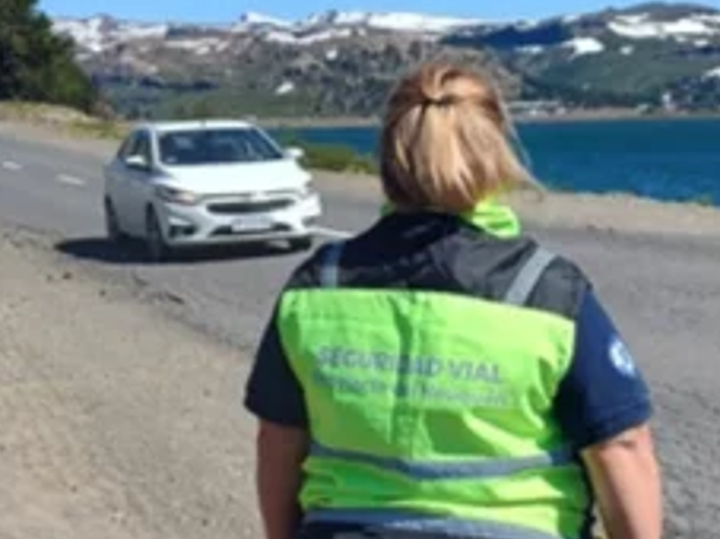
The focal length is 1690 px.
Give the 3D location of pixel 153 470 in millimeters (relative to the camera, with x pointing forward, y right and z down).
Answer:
(7641, -920, 904)

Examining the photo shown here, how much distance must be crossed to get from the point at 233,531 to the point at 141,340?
5.39 metres

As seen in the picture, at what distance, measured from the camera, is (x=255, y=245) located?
61.6ft

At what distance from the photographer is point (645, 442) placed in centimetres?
241

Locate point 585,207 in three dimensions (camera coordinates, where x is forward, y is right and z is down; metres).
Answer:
(22.79, 3.05, -0.84)

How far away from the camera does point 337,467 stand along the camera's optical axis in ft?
7.93

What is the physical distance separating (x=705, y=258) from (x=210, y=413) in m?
7.62

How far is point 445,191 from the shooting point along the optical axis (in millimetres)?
2370

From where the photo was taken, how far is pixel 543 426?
233 cm

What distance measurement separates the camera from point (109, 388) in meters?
9.84

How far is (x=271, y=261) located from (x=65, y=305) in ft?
11.4

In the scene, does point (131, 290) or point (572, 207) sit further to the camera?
point (572, 207)

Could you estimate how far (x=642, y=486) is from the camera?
2400 millimetres

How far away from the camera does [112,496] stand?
723cm

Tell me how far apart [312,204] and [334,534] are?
15898 millimetres

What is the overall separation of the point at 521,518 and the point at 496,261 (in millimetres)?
357

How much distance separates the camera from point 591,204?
77.3ft

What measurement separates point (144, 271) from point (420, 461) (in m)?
14.6

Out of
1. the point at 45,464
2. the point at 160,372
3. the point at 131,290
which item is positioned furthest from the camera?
the point at 131,290

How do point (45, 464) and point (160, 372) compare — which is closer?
point (45, 464)

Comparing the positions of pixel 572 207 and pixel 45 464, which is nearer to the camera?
pixel 45 464

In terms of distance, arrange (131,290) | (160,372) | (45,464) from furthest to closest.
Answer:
(131,290)
(160,372)
(45,464)

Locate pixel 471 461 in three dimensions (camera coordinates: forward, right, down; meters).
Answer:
(2.30, 0.15, 0.26)
